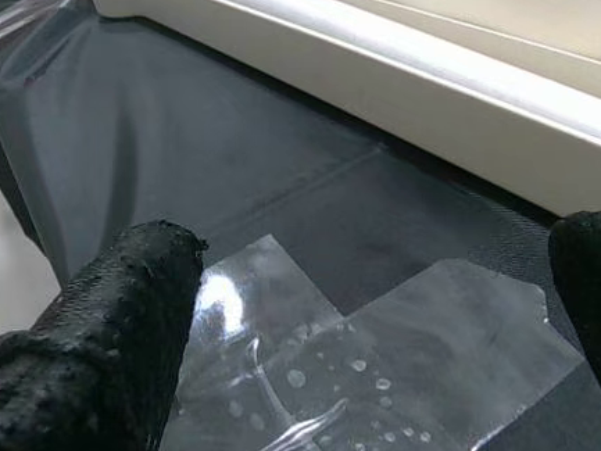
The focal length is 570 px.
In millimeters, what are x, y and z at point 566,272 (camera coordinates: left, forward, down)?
(-45, 92, 8)

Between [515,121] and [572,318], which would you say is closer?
[572,318]

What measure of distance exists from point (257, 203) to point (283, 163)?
0.028 m

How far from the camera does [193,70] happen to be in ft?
1.083

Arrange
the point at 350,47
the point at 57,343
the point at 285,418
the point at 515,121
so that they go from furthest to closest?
the point at 350,47 > the point at 515,121 > the point at 285,418 > the point at 57,343

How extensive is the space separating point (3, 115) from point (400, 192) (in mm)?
234

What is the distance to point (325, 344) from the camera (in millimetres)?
175

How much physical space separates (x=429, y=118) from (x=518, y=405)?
0.117 meters

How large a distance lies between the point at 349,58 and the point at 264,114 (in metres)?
0.057

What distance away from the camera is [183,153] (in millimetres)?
264

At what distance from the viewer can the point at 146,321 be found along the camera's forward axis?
0.075 meters

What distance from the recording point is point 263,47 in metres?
0.296

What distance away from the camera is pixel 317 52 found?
0.857ft

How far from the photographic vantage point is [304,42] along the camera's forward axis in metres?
0.265

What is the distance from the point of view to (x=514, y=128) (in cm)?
19.1

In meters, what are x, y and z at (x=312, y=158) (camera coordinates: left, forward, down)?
(-0.006, 0.247, -0.029)

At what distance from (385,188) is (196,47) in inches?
7.37

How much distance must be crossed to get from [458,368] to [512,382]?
0.015 m

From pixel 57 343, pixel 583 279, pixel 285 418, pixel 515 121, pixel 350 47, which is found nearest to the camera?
pixel 57 343

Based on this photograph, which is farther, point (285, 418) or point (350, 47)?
point (350, 47)

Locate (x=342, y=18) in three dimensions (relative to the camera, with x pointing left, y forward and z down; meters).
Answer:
(-0.020, 0.267, -0.100)

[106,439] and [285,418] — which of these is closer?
[106,439]

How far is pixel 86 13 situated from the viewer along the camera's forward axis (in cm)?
42.9
